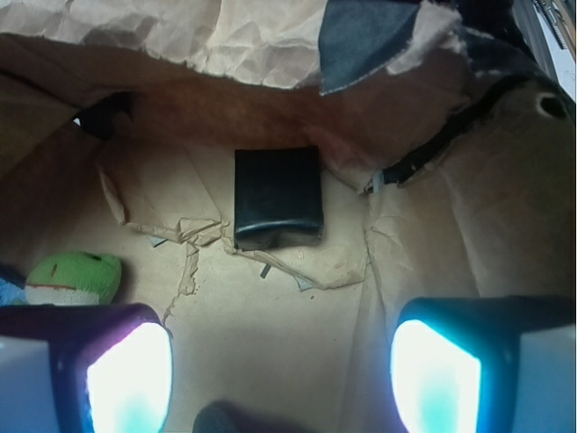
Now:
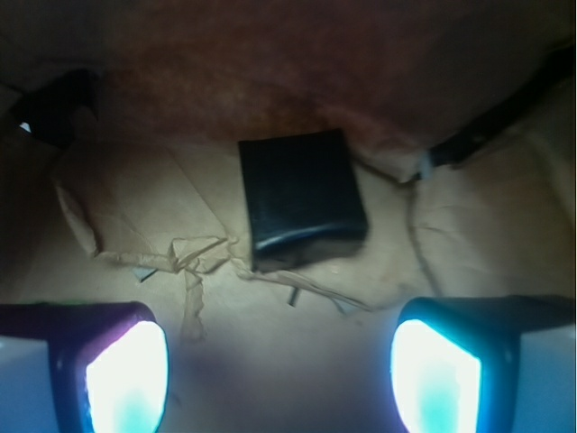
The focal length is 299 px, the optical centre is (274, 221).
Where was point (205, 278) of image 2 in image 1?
[201, 249]
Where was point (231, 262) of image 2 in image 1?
[221, 239]
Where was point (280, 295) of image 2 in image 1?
[255, 268]
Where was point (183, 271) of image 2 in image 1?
[185, 243]
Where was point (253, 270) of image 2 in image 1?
[236, 247]
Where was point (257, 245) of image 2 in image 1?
[237, 230]
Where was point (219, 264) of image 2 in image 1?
[212, 240]
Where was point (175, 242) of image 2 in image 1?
[182, 220]
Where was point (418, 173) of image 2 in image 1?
[371, 188]
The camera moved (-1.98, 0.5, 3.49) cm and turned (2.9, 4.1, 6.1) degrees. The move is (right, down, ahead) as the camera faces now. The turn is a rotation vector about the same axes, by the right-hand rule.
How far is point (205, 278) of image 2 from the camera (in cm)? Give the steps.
Match in image 1: (201, 249)
Lens distortion: small
Corrected for the turn = (201, 249) rotated by (-2.9, -4.1, -6.1) degrees = (182, 274)
Disparity in x = 182 - 205 = -23 px
Pixels from centre = 182 - 274 = -92 px
Depth = (focal length * move right - pixels from centre * move ahead) / disparity = (299 * (-1.98) - (-92) * 3.49) / (-23) = (-592.02 - (-321.08)) / (-23) = -270.94 / (-23) = 11.8 cm
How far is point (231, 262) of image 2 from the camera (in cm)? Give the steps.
Match in image 1: (221, 239)
Lens distortion: small
Corrected for the turn = (221, 239) rotated by (-2.9, -4.1, -6.1) degrees = (201, 261)
Disparity in x = 201 - 231 = -30 px
Pixels from centre = 201 - 274 = -73 px
Depth = (focal length * move right - pixels from centre * move ahead) / disparity = (299 * (-1.98) - (-73) * 3.49) / (-30) = (-592.02 - (-254.77)) / (-30) = -337.25 / (-30) = 11.2 cm
